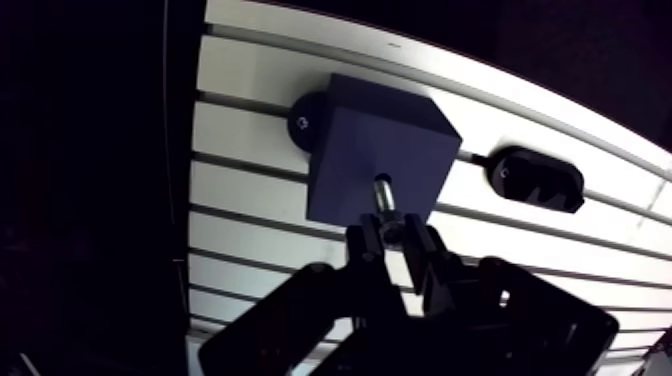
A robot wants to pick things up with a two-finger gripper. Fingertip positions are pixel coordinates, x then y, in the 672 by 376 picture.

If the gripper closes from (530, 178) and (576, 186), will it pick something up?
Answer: No

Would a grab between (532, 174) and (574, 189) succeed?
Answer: No

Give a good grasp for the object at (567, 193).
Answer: [[529, 209], [550, 145]]

